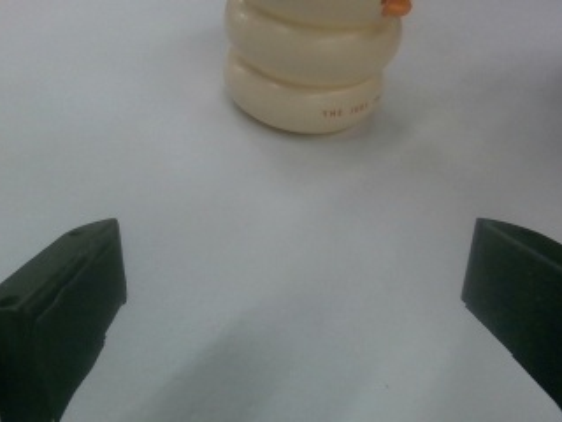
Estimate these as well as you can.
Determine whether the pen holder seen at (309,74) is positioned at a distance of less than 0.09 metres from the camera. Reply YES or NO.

NO

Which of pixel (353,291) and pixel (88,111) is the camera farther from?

pixel (88,111)

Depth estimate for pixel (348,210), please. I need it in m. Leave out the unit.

0.199

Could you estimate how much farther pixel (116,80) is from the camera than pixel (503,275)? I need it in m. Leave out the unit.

0.166

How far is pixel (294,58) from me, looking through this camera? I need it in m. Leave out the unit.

0.194

